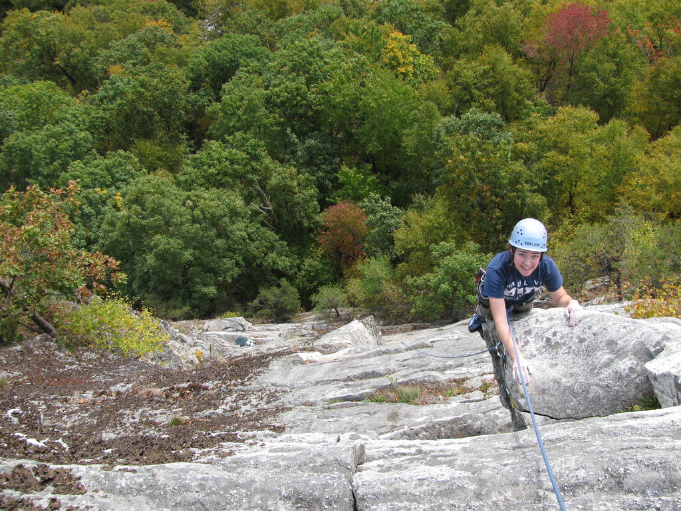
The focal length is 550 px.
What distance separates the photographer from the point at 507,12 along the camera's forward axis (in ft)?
158

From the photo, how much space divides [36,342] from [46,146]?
32.7 metres

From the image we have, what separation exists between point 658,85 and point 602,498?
142 feet

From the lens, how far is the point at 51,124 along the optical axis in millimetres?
46438

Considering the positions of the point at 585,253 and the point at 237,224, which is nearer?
the point at 585,253

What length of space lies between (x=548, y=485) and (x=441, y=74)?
47456 millimetres

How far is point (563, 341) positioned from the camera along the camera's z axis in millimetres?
6508

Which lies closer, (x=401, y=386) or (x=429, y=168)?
(x=401, y=386)

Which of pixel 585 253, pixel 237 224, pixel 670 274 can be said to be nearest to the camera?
pixel 670 274

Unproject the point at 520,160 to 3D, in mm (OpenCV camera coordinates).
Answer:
(11571, -6138, 35344)

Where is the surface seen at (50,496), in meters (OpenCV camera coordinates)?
(-2.67, 2.21, 5.06)

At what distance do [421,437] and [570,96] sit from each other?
43.0 m

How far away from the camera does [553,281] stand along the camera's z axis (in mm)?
6141

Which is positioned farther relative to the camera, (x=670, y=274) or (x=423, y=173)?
(x=423, y=173)

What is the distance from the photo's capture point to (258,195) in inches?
1658

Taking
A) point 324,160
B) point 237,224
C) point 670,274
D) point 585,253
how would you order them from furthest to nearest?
point 324,160, point 237,224, point 585,253, point 670,274

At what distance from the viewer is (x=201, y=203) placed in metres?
36.1

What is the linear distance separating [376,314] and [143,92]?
2980 cm

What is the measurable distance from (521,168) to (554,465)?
30.3 meters

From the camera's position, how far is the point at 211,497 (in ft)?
16.6

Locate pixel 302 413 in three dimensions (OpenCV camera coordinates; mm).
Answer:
(-782, 3285, 11430)

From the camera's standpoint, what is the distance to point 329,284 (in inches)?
1555

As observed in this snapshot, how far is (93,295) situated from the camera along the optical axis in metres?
16.7
